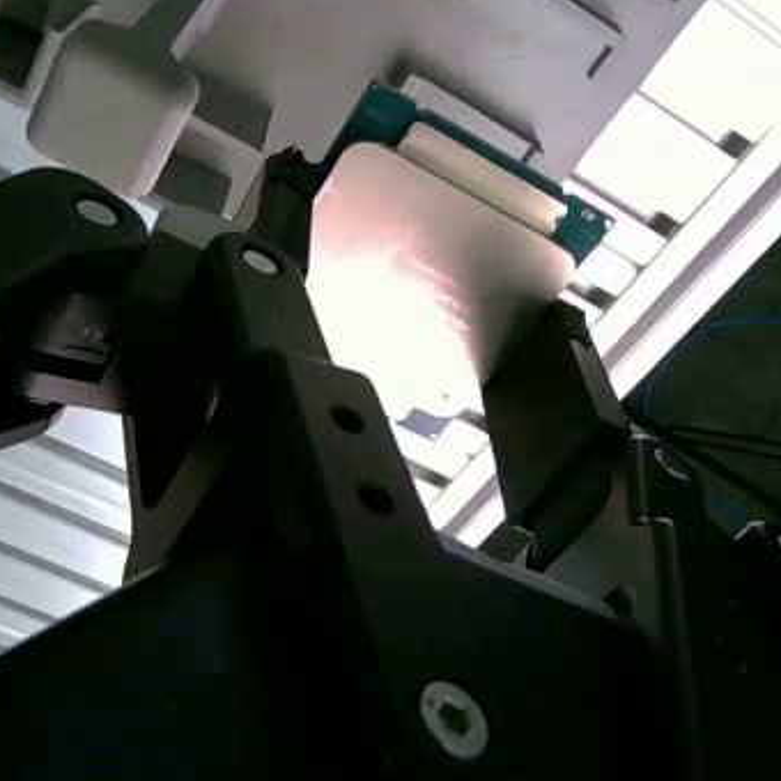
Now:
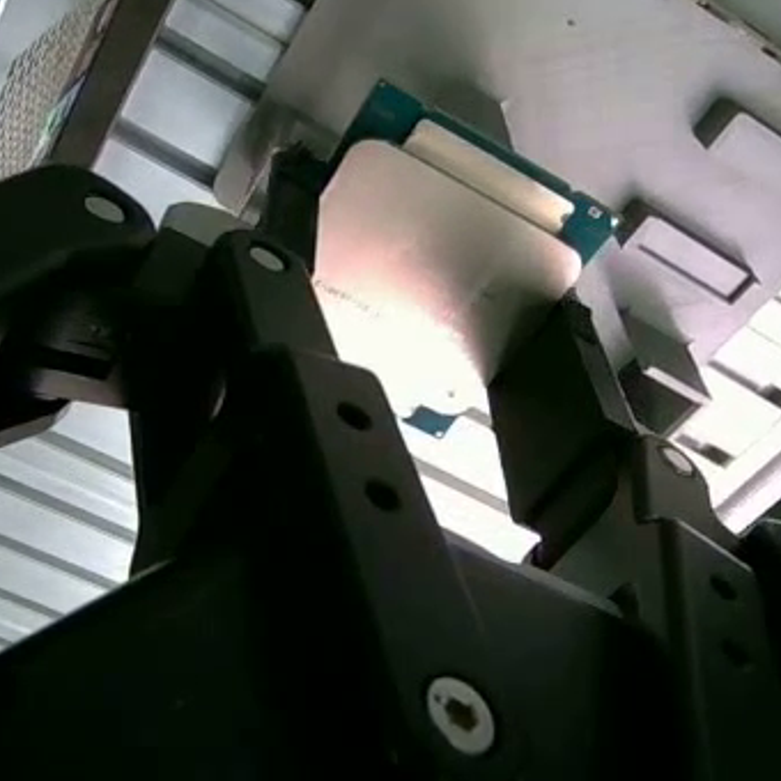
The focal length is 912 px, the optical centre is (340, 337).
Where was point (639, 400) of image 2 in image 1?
hidden
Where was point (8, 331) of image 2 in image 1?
on the gripper
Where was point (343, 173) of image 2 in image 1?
moved
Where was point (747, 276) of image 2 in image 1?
[532, 147]
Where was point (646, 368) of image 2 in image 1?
hidden
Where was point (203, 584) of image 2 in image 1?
on the gripper
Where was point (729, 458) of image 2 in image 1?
hidden
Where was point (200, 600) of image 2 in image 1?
on the gripper
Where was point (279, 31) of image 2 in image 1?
out of view
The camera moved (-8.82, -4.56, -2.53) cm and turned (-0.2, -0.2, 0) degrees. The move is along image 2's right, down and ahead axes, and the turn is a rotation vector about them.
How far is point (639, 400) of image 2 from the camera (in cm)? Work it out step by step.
Match in image 1: hidden, so can't triangulate
Estimated depth ≈ 37.6 cm
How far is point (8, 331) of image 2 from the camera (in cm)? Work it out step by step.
Match in image 1: it moves with the camera, so can't triangulate
Estimated depth ≈ 9.7 cm
